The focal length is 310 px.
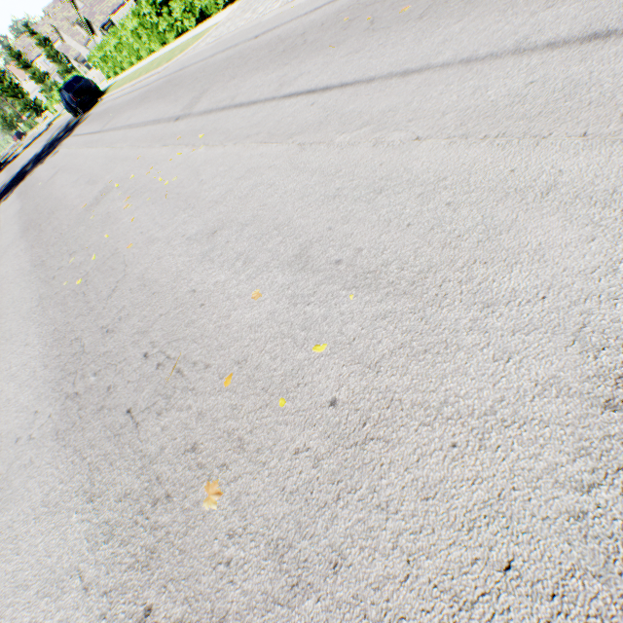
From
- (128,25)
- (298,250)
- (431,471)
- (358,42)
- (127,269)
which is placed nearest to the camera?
(431,471)

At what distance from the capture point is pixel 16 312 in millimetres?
4742

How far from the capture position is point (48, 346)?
3.52 meters

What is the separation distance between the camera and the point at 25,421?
2.86 m

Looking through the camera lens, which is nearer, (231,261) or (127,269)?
(231,261)

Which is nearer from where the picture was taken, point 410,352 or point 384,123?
point 410,352

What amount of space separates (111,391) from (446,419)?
8.03ft

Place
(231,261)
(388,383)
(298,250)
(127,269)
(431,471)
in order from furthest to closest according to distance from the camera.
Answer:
(127,269)
(231,261)
(298,250)
(388,383)
(431,471)

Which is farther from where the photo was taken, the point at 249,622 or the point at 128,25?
the point at 128,25

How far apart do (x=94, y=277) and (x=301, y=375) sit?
3.58 metres

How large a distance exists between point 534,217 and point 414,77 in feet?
6.77

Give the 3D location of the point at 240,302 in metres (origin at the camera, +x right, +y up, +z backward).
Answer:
(-0.51, 0.07, -2.27)

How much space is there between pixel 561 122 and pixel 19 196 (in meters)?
18.6

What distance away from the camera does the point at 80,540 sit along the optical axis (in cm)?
182

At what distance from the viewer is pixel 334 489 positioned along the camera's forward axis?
1330 mm

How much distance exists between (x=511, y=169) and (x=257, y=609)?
2.45 metres

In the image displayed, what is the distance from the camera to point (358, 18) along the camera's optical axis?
171 inches

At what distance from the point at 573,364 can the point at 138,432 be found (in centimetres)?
238

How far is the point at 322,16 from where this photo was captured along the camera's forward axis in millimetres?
5258

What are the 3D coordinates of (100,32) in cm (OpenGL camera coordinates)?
(-2605, 3447, -3850)

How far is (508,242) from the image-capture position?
60.3 inches

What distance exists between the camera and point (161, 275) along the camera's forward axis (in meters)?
3.10

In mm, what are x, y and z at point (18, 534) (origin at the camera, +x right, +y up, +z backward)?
(-1972, -1506, -2100)
